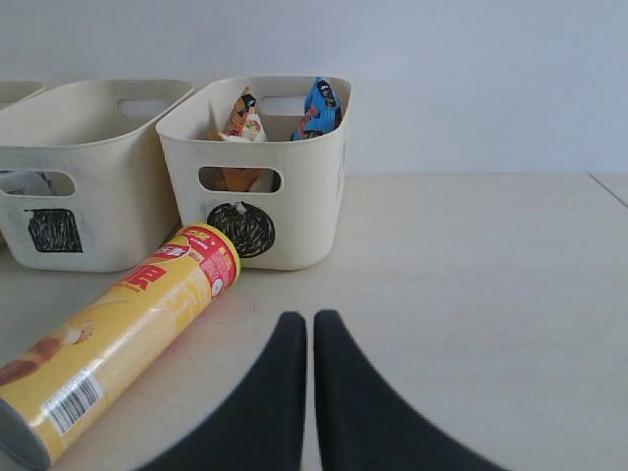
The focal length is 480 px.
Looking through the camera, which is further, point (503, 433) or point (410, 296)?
point (410, 296)

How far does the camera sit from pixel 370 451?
6.3 cm

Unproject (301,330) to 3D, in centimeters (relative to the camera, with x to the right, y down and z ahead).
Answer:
(-0.2, 2.4, 10.3)

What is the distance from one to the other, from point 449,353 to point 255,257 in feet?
0.67

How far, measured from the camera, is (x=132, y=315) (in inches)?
13.52

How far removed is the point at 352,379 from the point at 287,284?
39.8 centimetres

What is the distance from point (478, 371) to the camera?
1.224 feet

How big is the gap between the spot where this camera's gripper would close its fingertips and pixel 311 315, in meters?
0.32

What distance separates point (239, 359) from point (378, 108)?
1.305 feet

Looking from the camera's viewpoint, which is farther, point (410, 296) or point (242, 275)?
point (242, 275)

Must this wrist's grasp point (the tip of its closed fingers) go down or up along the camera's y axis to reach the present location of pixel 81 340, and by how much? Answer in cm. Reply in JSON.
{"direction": "down", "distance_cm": 4.9}

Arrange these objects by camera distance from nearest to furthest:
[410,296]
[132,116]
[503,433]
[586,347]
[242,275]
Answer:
[503,433]
[586,347]
[410,296]
[242,275]
[132,116]

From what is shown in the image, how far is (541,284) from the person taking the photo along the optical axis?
1.532 feet

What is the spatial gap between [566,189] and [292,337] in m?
0.65

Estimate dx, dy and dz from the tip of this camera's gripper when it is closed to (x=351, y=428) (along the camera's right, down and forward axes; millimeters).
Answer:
(6, -2, -51)

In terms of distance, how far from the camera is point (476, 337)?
0.41 metres

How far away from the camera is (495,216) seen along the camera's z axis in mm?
589

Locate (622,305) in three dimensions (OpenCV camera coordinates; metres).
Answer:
(0.276, 0.080, 0.436)

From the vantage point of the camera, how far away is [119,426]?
13.37 inches

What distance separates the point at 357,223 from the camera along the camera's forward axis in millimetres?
582

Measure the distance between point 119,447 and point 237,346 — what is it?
113 mm

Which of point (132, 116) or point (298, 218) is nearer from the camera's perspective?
point (298, 218)

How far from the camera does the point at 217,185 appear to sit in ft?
1.56

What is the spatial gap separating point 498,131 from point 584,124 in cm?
10.8

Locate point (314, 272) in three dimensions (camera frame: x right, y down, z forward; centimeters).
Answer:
(0.2, 5.7, 49.4)

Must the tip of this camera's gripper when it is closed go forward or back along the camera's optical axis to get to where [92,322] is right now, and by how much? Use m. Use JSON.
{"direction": "forward", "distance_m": 0.209}

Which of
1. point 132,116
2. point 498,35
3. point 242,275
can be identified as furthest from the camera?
point 132,116
